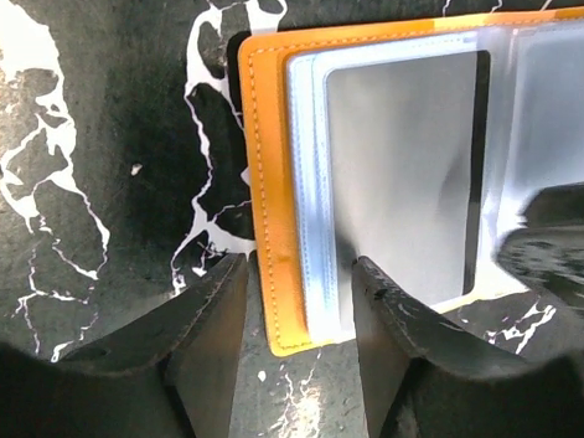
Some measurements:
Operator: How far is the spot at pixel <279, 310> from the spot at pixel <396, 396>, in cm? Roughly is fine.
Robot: ~8 centimeters
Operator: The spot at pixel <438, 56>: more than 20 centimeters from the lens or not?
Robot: No
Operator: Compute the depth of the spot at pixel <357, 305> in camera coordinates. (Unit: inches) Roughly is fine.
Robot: ~5 inches
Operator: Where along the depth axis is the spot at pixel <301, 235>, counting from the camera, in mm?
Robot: ~146 millimeters
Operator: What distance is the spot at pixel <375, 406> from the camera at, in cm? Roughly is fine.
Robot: ~10 centimeters
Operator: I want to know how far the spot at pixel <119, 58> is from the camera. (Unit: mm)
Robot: ~121 millimeters
